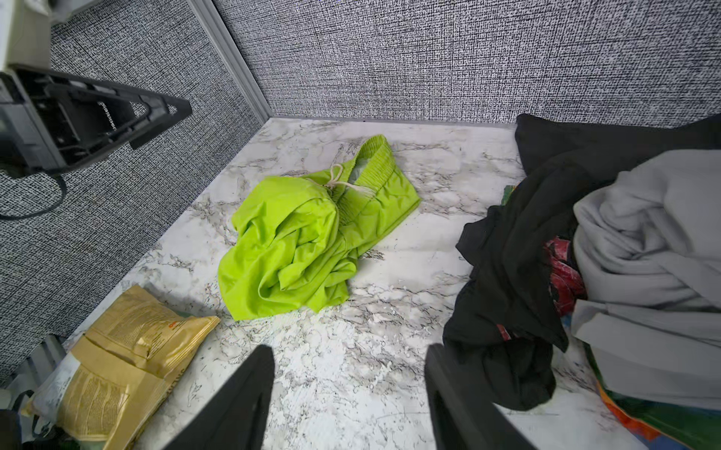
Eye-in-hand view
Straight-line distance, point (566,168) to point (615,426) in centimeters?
24.1

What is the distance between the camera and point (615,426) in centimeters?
22.7

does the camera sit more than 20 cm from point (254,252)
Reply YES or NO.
YES

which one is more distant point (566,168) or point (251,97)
point (251,97)

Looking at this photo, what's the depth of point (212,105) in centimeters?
72.7

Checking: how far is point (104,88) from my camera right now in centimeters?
19.5

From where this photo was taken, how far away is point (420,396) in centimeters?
28.3

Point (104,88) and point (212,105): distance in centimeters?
60.6

